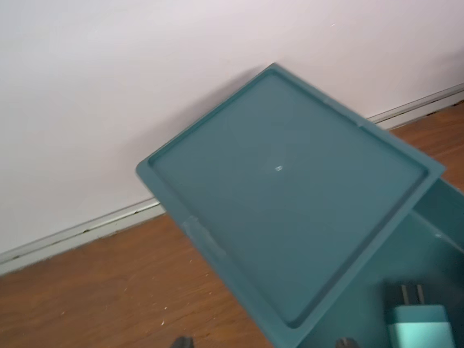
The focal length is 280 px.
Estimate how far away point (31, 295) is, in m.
0.43
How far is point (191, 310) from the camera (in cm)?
40.0
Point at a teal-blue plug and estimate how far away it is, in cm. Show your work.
Location: (419, 325)
Endpoints: (390, 336), (450, 324)
Apparent size = sqrt((450 - 390)^2 + (336 - 324)^2) = 61 px
Actual size: about 4.9 cm
Distance = focal length * actual size / apparent size = 280 * 4.9 / 61 = 22.5 cm
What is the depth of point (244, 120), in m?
0.27
